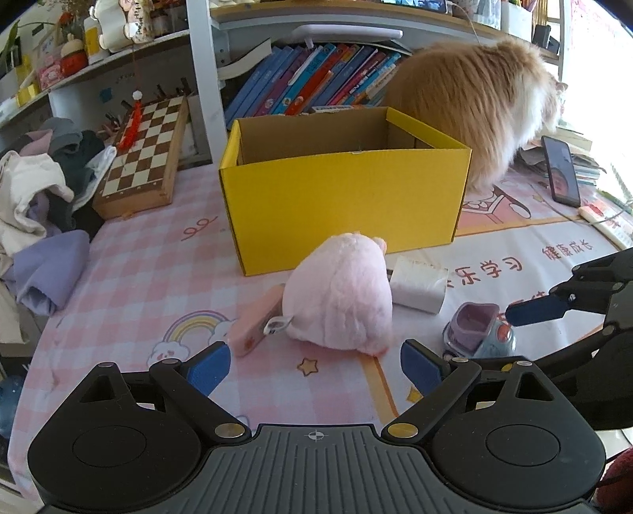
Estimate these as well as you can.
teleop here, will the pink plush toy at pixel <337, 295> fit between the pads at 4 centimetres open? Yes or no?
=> no
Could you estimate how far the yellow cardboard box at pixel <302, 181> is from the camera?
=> 23.4 centimetres
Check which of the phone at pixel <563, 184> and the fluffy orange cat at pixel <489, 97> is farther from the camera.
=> the phone
